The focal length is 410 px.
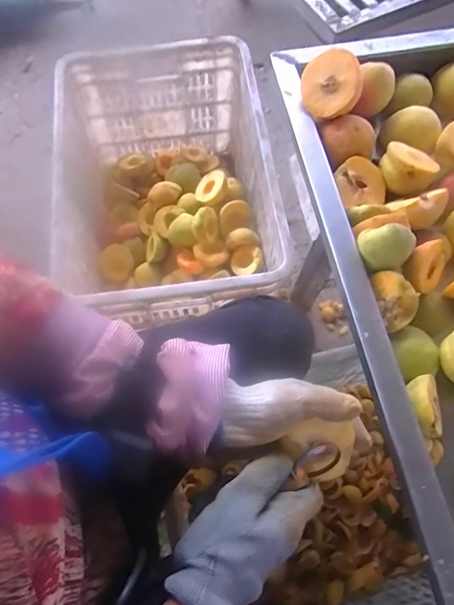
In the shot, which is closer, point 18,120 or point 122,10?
point 18,120

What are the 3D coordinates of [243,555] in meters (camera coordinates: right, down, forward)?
(0.011, 0.170, 0.258)

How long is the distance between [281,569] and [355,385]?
33.6cm

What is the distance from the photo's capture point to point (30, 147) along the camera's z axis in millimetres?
1104

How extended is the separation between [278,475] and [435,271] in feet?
0.893

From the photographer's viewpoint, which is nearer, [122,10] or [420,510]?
[420,510]

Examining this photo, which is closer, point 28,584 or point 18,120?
point 28,584

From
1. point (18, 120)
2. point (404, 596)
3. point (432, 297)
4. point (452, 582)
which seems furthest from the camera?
point (18, 120)

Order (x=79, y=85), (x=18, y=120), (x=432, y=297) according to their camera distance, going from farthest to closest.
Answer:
(x=18, y=120) > (x=79, y=85) > (x=432, y=297)

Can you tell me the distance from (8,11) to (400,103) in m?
1.349

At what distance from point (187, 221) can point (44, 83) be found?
0.743m

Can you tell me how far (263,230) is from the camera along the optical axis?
703 millimetres

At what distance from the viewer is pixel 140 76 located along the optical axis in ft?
2.724

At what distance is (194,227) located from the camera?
73.5cm

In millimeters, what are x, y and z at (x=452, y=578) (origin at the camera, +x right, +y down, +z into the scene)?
(171, 210, 296)

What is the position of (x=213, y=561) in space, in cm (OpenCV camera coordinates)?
(-0.9, 17.4, 25.5)

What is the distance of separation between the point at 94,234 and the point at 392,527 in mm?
743

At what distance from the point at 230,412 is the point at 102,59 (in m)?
0.747

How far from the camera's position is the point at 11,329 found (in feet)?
0.873

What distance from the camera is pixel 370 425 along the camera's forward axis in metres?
0.715

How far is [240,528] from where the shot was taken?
263mm

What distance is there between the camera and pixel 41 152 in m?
1.106

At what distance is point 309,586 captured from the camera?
56.1 centimetres
